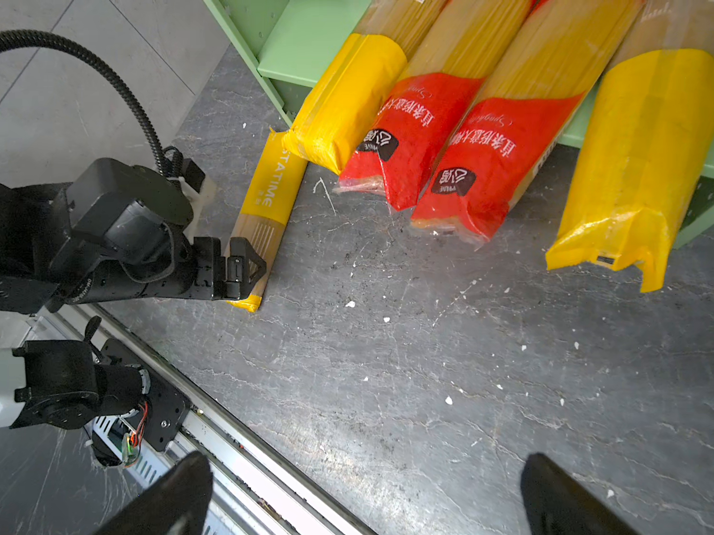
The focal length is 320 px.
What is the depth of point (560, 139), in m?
0.269
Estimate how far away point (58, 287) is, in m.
0.237
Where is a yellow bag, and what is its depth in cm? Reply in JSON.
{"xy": [664, 89], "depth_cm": 21.5}
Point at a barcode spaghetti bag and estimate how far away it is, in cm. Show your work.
Location: (547, 72)
Opposite edges: (485, 85), (559, 133)
Span in pixels = sqrt((559 - 485)^2 + (133 - 85)^2) = 88 px
Real span ≈ 7.0 cm
Distance = focal length * real span / span in pixels = 320 * 7.0 / 88 = 25.5 cm
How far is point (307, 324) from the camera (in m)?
0.425
